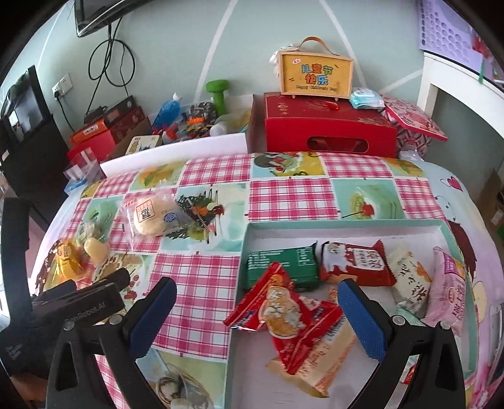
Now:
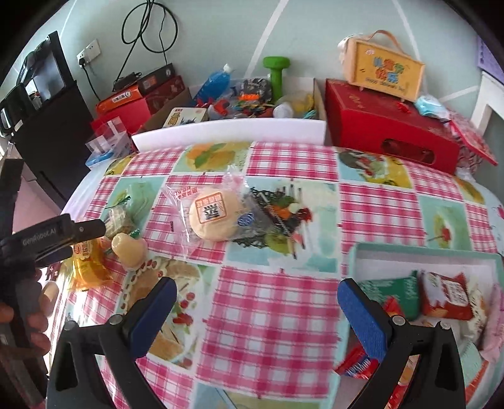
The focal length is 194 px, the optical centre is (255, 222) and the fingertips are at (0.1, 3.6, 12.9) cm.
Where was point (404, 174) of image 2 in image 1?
[318, 164]
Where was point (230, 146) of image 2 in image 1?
[171, 165]
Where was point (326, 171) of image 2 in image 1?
[240, 174]
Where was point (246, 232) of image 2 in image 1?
[175, 228]
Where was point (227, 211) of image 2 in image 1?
[155, 211]
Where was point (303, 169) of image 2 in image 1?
[222, 175]
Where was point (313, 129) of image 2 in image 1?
[236, 141]
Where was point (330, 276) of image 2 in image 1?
[235, 254]
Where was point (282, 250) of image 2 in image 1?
[198, 238]
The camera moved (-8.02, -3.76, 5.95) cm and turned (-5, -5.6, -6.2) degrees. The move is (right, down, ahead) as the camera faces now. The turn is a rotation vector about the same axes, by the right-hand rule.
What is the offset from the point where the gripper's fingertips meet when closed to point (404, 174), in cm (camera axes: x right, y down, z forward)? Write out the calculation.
Same point in image 1: (318, 164)
Lens distortion: too large to triangulate
Estimated depth ≈ 22.4 cm
Right of the camera ≈ 22.6 cm
Down from the camera ≈ -7.2 cm
From the fingertips = (right, down, depth) - fingertips = (22.6, -7.2, 22.4) - (0.1, 3.6, 12.9) = (22.5, -10.8, 9.5) cm
Between the fingers? no
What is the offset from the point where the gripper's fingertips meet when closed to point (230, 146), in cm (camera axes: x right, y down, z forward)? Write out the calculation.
Same point in image 1: (171, 165)
Lens distortion: too large to triangulate
Estimated depth ≈ 29.9 cm
Right of the camera ≈ -4.0 cm
Down from the camera ≈ -12.4 cm
From the fingertips = (right, down, depth) - fingertips = (-4.0, -12.4, 29.9) - (0.1, 3.6, 12.9) = (-4.1, -16.0, 17.0) cm
Between the fingers? no
